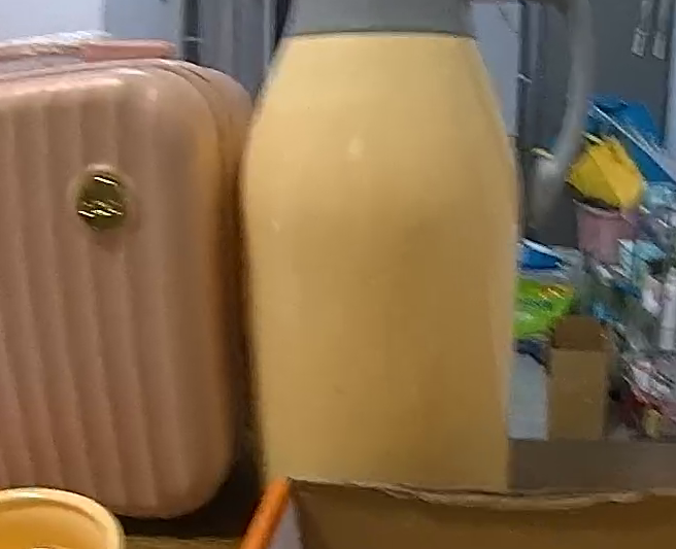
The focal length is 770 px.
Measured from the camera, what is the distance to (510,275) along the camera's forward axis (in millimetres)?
376

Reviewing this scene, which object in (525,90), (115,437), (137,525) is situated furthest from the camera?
(525,90)

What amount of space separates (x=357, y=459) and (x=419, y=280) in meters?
0.091

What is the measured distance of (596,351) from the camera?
1.980m

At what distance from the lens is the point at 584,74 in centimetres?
35.1

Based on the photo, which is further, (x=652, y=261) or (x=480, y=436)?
(x=652, y=261)

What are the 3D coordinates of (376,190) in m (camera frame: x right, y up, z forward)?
(0.016, 0.037, 0.334)

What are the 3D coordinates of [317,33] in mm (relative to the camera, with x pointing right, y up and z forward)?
(-11, 111, 342)

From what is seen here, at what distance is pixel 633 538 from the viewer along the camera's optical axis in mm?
295

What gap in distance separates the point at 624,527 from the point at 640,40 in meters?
2.755

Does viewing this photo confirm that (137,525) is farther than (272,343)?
Yes

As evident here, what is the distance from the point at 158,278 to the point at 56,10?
2498 mm

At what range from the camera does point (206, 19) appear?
3.874 m

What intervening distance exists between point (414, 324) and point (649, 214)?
1869mm

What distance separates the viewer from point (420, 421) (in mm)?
358

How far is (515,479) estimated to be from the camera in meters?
0.435

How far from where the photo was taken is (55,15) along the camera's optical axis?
8.138 ft

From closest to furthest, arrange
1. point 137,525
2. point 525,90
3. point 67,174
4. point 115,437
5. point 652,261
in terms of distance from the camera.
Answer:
point 67,174, point 115,437, point 137,525, point 652,261, point 525,90

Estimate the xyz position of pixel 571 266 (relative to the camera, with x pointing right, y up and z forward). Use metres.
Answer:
(0.827, 0.039, 2.666)

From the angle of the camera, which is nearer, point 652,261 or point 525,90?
point 652,261

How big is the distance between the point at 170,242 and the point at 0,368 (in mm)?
117

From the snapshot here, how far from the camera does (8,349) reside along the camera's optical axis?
36.5 centimetres
